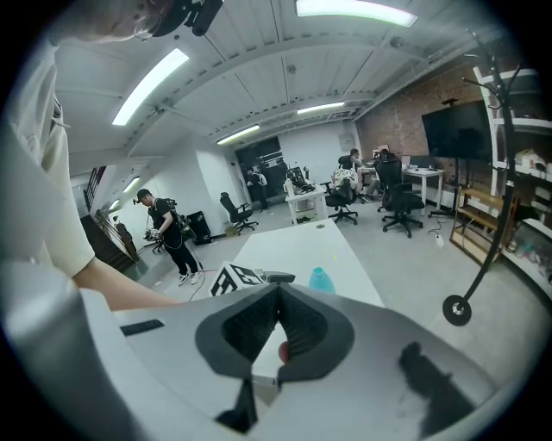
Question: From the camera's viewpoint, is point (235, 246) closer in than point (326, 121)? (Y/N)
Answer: Y

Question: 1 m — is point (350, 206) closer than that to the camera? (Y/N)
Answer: N

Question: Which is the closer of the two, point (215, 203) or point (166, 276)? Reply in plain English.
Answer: In the depth comparison of point (215, 203) and point (166, 276), the closer one is point (166, 276).

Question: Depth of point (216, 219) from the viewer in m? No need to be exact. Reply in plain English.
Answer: The camera sees point (216, 219) at a depth of 3.4 m.

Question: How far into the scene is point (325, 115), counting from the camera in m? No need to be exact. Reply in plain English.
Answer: Point (325, 115) has a depth from the camera of 3.6 m.

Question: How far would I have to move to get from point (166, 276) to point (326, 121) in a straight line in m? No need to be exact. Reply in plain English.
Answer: Taking depth into account, point (166, 276) and point (326, 121) are 6.6 m apart.

